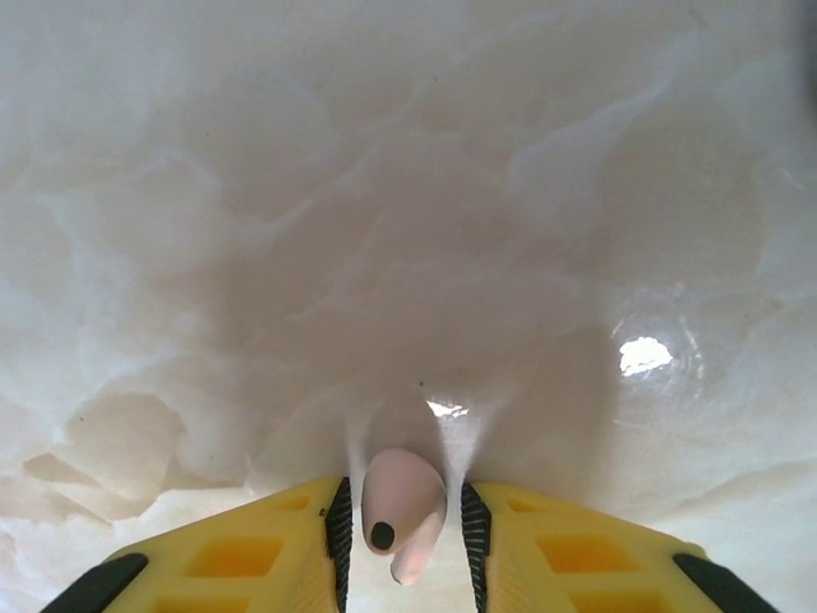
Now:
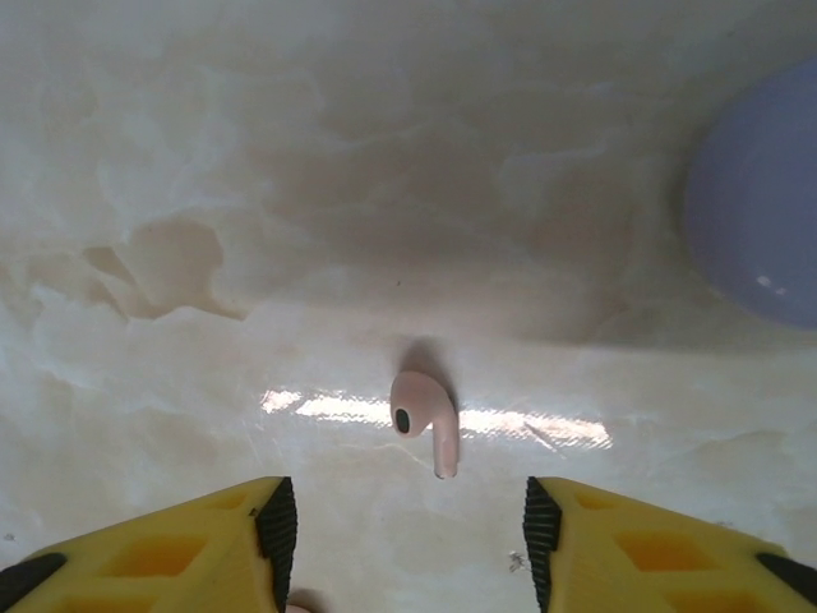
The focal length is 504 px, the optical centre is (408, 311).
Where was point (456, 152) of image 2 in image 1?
[434, 177]
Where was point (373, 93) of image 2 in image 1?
[278, 139]
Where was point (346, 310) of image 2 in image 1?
[367, 436]
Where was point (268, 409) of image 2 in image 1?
hidden
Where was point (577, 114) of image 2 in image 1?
[605, 43]
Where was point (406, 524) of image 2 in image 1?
out of view
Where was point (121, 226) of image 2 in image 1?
[49, 426]
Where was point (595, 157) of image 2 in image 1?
[658, 101]
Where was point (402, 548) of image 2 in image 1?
out of view
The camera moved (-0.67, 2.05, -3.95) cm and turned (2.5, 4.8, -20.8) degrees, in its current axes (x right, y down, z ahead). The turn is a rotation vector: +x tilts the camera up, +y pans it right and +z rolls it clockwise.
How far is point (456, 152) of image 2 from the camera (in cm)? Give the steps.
Match in image 1: (434, 177)
Lens distortion: small
With the camera's turn undone = (434, 177) rotated by (-2.5, -4.8, 20.8) degrees = (434, 211)
Disparity in y = 211 - 152 = 59 px
Pixels from centre = 211 - 311 = -100 px
Depth = (focal length * move down - pixels from centre * move ahead) / disparity = (504 * 2.05 - (-100) * (-3.95)) / 59 = (1033.2 - 395) / 59 = 638.2 / 59 = 10.8 cm
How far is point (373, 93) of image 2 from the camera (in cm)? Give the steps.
Match in image 1: (278, 139)
Lens distortion: small
With the camera's turn undone = (278, 139) rotated by (-2.5, -4.8, 20.8) degrees = (302, 117)
Disparity in x = 302 - 373 = -71 px
Pixels from centre = 302 - 408 = -106 px
Depth = (focal length * move right - pixels from centre * move ahead) / disparity = (504 * (-0.67) - (-106) * (-3.95)) / (-71) = (-337.68 - 418.7) / (-71) = -756.38 / (-71) = 10.7 cm
